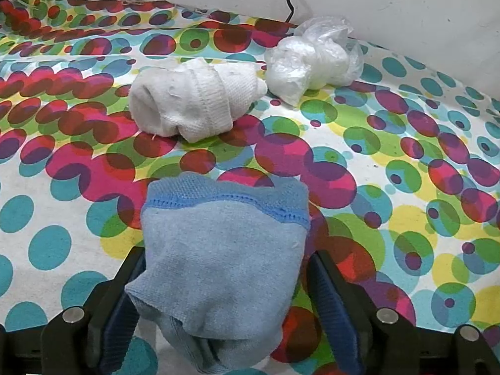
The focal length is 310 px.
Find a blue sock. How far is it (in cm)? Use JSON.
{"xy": [224, 245], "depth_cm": 9.1}
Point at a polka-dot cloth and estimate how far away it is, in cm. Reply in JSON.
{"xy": [429, 211], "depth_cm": 14.0}
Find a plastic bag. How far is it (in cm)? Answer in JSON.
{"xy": [309, 60], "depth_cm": 17.4}
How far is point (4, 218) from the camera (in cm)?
13.3
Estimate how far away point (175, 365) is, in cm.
9.8
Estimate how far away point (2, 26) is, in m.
0.279
